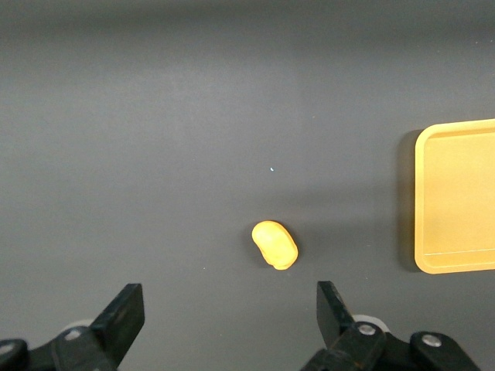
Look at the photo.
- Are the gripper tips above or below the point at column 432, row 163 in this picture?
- below
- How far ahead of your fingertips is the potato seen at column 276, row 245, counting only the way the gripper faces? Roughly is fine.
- 332 mm
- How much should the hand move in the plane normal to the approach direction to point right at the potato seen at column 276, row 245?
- right: 54 mm and down: 61 mm
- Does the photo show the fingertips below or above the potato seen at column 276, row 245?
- below
